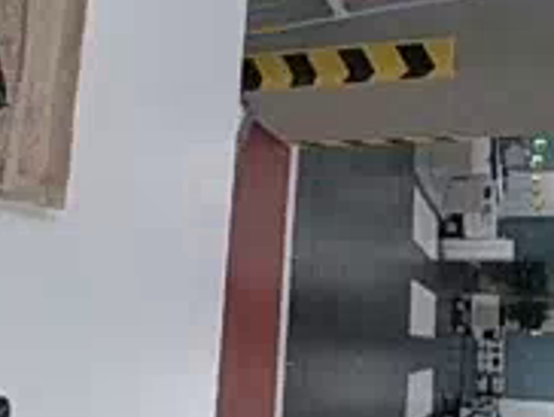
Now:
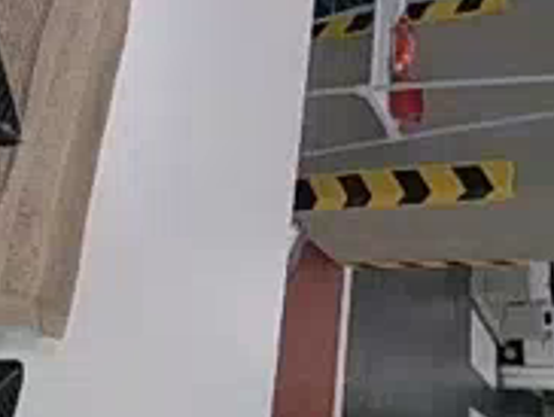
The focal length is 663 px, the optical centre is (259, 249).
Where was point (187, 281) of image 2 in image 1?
[154, 162]
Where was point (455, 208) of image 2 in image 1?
[398, 87]
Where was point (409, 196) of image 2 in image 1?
[353, 75]
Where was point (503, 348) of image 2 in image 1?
[445, 222]
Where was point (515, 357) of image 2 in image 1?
[456, 230]
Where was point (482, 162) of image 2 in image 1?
[424, 41]
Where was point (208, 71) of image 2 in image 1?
out of view
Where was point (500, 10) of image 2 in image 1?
out of view
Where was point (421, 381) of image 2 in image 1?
[365, 256]
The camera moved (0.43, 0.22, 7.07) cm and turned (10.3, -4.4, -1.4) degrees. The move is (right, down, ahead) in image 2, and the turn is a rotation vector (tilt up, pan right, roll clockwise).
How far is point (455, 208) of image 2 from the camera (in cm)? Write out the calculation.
Match in image 1: (398, 87)
Lens distortion: small
With the camera's turn undone = (398, 87) rotated by (-10.3, 4.4, 1.4) degrees = (450, 211)
Disparity in x = 450 − 455 = -5 px, too small to triangulate
Estimated depth ≈ 214.8 cm
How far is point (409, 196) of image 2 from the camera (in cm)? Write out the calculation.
Match in image 1: (353, 75)
Lens distortion: small
With the camera's turn undone = (353, 75) rotated by (-10.3, 4.4, 1.4) degrees = (405, 199)
Disparity in x = 405 − 409 = -4 px, too small to triangulate
Estimated depth ≈ 211.6 cm
